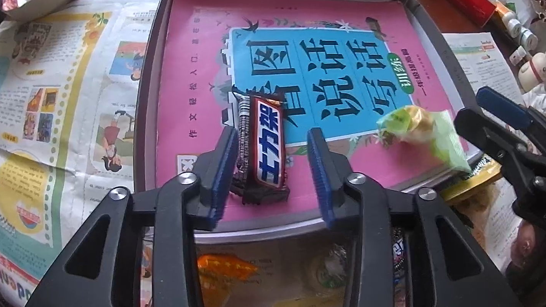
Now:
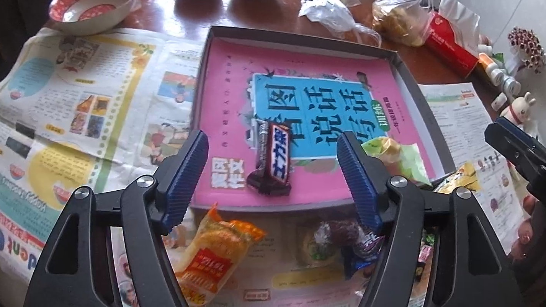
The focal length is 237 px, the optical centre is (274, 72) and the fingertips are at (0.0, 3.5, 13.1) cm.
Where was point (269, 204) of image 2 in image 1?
[259, 223]
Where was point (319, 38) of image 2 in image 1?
out of view
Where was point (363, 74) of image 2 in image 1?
[374, 20]
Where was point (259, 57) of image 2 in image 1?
[237, 7]
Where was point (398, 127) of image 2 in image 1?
[423, 87]
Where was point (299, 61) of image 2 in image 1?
[291, 8]
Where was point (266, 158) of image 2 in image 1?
[249, 153]
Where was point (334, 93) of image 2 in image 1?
[341, 47]
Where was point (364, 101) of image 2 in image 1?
[379, 55]
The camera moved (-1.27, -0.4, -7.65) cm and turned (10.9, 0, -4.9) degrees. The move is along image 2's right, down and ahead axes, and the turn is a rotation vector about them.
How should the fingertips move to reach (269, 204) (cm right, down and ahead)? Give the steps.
In image 1: (259, 223)
Lens distortion: significant, but it mostly cancels in the depth
Without the rotation = (259, 223) rotated by (-10.9, 0, 4.9) degrees = (240, 294)
Shift in y = 294 - 204 = 90 px
Pixels from centre = 294 - 72 = 222 px
Depth = (focal length · move down - pixels from centre · move ahead) / shift = (237 · (-0.4) - 222 · (-7.65)) / 90 = (-94.8 - (-1698.3)) / 90 = 1603.5 / 90 = 17.8 cm
Right of the camera ≈ -0.4 cm
Down from the camera ≈ 11.1 cm
From the fingertips = (right, down, depth) - fingertips = (-0.4, 11.1, 17.8) - (0.0, 3.5, 13.1) = (-0.4, 7.6, 4.7) cm
Is that point where the fingertips would close? no
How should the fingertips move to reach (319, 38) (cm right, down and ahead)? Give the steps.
In image 1: out of view, so can't triangulate
Estimated depth ≈ 33.7 cm
Right of the camera ≈ 6.5 cm
Down from the camera ≈ -5.0 cm
From the fingertips = (right, down, depth) - fingertips = (6.5, -5.0, 33.7) - (0.0, 3.5, 13.1) = (6.5, -8.5, 20.6) cm
Is that point where the fingertips would close? no
